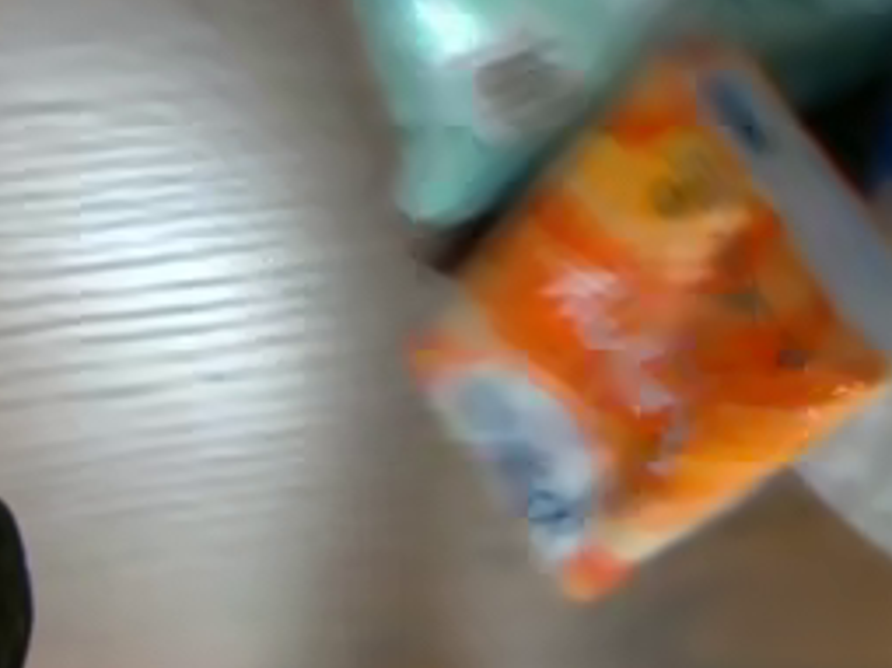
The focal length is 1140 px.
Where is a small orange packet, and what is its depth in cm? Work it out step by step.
Location: (687, 316)
Edges: (545, 176), (772, 474)
Span in the image = √((772 − 545)² + (474 − 176)²) = 375 px
Real span ≈ 5.3 cm
Depth = focal length × real span ÷ span in the image = 1140 × 5.3 ÷ 375 = 16.1 cm
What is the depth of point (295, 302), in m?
0.205
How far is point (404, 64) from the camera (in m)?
0.165
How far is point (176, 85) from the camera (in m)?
0.181
